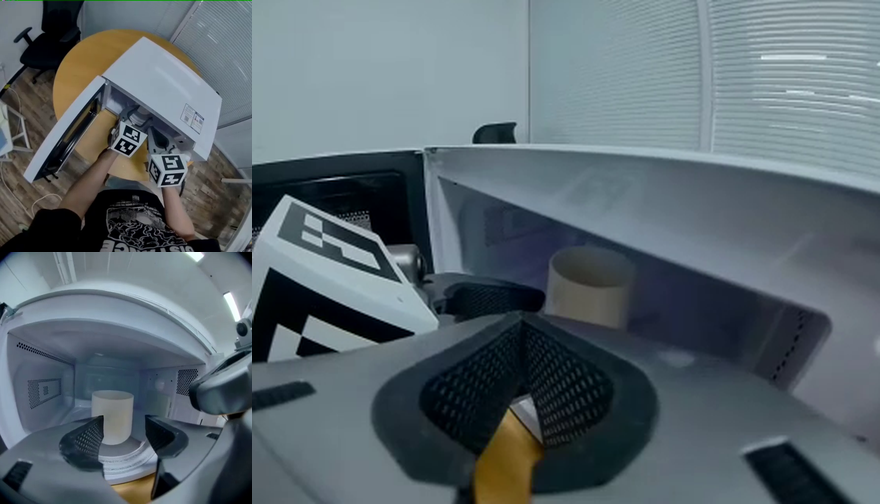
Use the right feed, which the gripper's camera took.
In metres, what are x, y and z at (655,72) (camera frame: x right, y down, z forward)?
(0.397, -0.697, 0.780)

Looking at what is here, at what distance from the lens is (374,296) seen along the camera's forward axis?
0.219 ft

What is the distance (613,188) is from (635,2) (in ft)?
4.042

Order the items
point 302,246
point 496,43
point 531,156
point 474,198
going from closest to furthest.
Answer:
1. point 302,246
2. point 531,156
3. point 474,198
4. point 496,43

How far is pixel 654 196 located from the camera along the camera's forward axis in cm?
7.1

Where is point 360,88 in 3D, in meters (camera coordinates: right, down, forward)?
(-1.188, -0.924, 0.843)

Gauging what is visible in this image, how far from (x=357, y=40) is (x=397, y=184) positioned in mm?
1606

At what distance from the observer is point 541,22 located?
3.469ft

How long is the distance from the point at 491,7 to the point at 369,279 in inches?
81.85

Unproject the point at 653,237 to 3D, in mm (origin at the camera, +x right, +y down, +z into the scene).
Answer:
(28, -4, 76)

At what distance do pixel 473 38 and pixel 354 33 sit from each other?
0.801 meters

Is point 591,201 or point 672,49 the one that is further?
point 672,49

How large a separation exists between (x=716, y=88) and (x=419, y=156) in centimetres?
93.8

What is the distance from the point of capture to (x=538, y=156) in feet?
0.325

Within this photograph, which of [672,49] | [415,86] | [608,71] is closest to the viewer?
[672,49]

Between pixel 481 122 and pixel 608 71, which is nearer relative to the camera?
pixel 608 71

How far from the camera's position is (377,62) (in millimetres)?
834

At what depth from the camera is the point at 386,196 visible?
200 millimetres

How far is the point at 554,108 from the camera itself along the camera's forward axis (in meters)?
1.232

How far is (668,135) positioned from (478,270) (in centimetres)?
89.9

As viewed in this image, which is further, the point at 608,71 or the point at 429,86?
the point at 429,86

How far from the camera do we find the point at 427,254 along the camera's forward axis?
25.8 cm

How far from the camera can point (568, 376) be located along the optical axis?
0.084 meters
